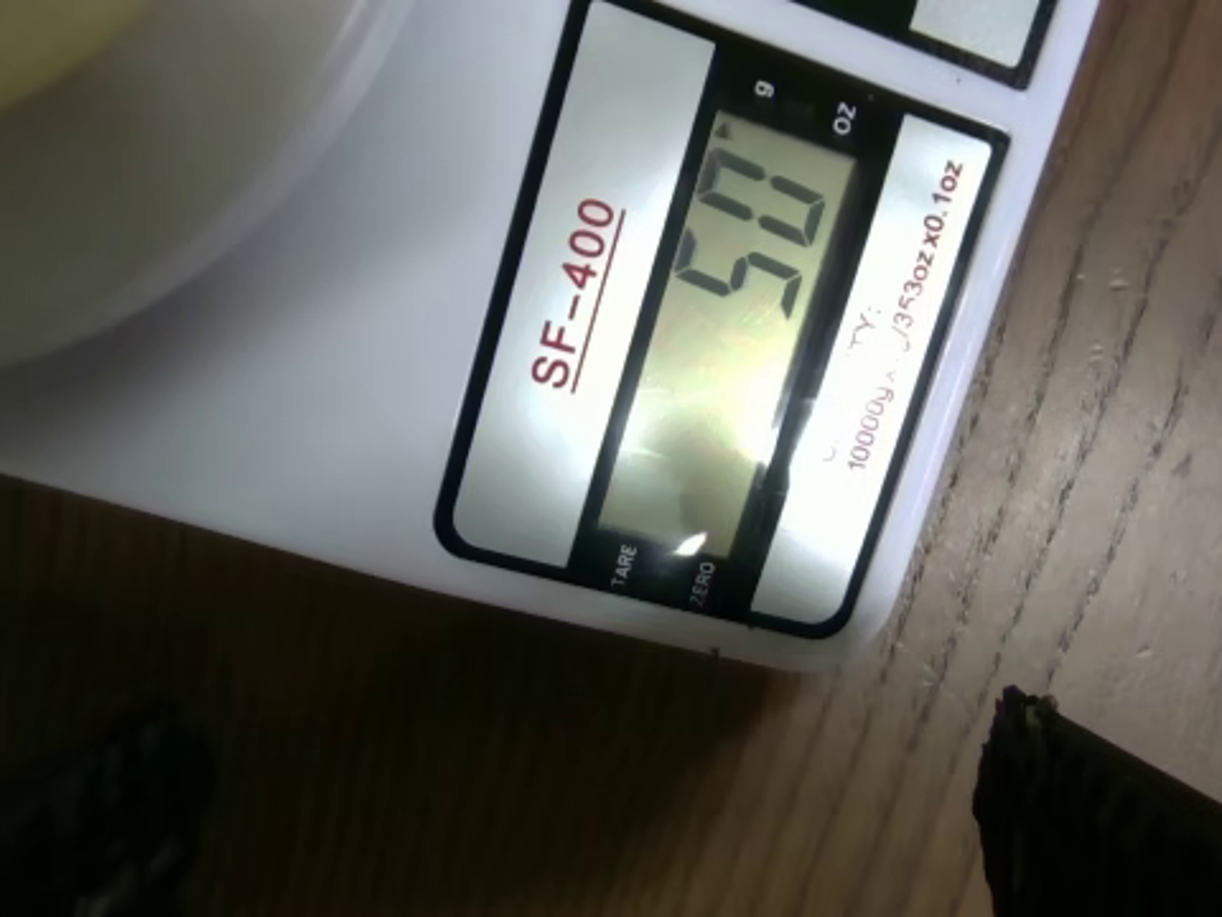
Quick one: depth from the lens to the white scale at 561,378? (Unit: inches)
I'd estimate 3.9 inches.
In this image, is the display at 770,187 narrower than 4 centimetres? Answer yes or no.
yes
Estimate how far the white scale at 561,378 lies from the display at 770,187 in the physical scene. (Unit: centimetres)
approx 3.4 centimetres
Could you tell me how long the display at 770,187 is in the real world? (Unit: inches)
2.0 inches.
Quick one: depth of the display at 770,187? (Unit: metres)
That's 0.100 metres.
